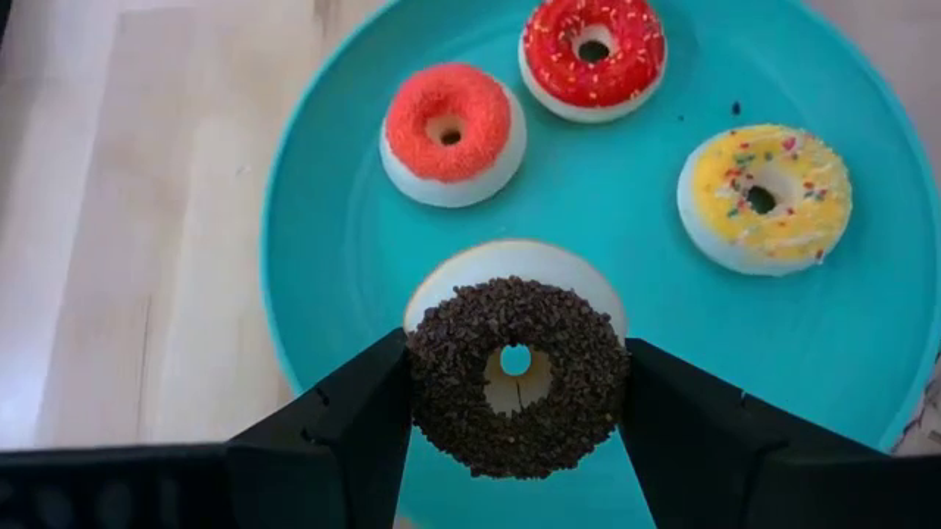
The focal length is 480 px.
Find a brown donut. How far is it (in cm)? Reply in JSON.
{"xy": [524, 443], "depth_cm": 9.2}
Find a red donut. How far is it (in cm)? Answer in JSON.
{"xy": [590, 87], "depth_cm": 15.4}
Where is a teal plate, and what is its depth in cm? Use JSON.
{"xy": [818, 337], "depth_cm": 14.3}
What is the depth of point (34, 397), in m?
0.166
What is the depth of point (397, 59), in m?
0.169
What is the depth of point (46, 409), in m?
0.165
